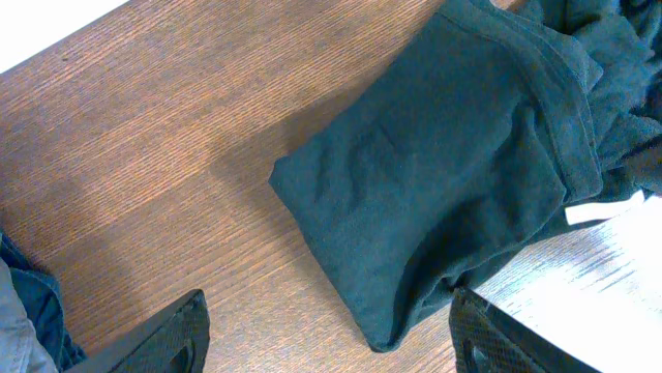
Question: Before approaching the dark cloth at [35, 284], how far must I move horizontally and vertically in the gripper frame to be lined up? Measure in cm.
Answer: The gripper should go 22.5 cm to the left and 10.6 cm down.

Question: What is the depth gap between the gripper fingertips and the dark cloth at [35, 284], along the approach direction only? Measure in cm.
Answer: About 12.3 cm.

